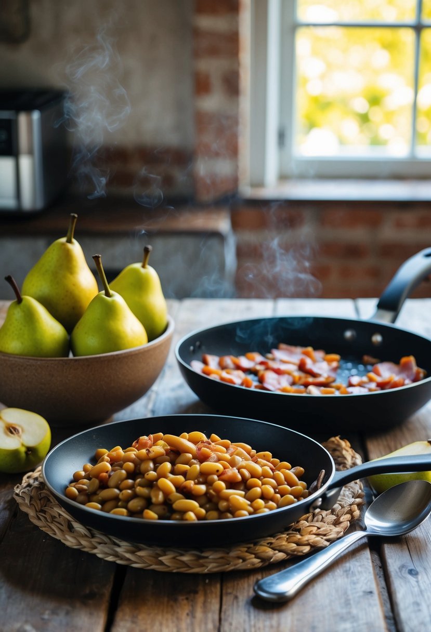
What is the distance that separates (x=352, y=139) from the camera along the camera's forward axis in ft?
10.0

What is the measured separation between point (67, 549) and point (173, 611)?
16 cm

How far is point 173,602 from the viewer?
70 cm

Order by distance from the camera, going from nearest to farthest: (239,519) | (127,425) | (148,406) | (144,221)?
(239,519), (127,425), (148,406), (144,221)

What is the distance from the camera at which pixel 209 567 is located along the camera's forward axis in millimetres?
732

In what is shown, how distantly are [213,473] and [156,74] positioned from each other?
2331 millimetres

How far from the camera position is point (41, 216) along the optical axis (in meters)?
2.64

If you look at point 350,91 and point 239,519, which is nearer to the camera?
point 239,519

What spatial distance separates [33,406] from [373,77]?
242 cm

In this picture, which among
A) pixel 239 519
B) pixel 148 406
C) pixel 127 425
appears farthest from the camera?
pixel 148 406

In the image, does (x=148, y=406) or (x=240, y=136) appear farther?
(x=240, y=136)

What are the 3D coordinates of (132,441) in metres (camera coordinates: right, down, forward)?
(-0.11, 0.16, 0.94)

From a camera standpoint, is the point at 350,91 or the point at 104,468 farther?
the point at 350,91

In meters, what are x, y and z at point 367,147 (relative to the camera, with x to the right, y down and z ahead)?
(0.64, -0.71, 3.06)

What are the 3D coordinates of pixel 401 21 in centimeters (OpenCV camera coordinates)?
(73, -116, 285)

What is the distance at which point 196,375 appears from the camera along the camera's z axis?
1.08 meters

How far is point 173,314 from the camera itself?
1.72 m

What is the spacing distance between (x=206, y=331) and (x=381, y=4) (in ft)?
6.76

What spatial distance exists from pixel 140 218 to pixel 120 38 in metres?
0.72

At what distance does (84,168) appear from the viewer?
2955 mm

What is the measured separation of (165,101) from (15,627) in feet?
8.03

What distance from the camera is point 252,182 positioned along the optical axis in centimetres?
291

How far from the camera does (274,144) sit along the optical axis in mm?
2965
